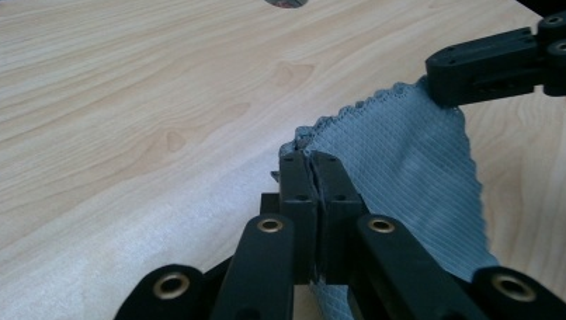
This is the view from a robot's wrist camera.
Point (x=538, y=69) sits 5 in from the camera.
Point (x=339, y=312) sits 5 in from the camera.
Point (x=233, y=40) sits 10 in from the camera.
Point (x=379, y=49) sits 11 in from the camera.
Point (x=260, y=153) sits 8 in from the camera.
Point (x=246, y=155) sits 8 in from the camera.
